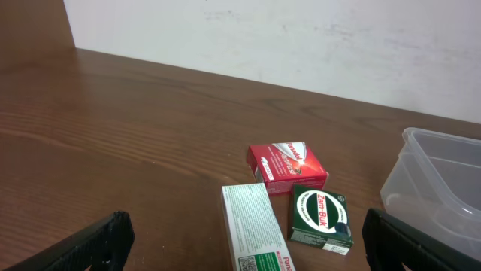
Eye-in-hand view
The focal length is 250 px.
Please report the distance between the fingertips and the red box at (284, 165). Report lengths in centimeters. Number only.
23.6

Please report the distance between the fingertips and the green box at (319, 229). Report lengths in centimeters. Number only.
18.7

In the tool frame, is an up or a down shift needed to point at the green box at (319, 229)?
down

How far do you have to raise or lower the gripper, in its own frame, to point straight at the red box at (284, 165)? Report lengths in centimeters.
10.5 down

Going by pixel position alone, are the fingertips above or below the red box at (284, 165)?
below

